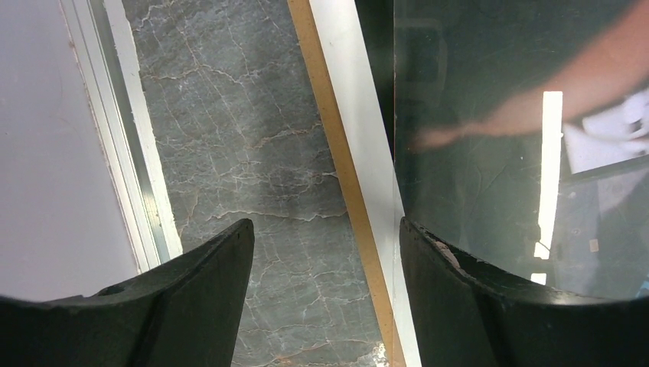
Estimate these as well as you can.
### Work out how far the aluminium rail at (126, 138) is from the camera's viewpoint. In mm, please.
Roughly 189 mm.

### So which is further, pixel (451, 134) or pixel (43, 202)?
Pixel (43, 202), by depth.

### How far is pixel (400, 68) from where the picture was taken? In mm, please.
About 128 mm.

